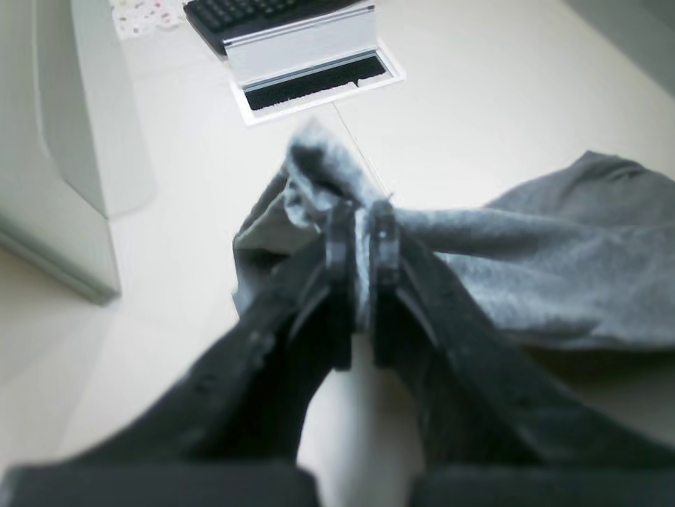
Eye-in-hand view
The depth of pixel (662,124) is 18.1 in.
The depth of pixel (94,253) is 16.5 in.
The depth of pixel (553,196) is 15.8 in.
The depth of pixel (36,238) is 13.6 in.
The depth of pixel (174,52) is 24.4 in.
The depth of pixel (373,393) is 13.5 in.
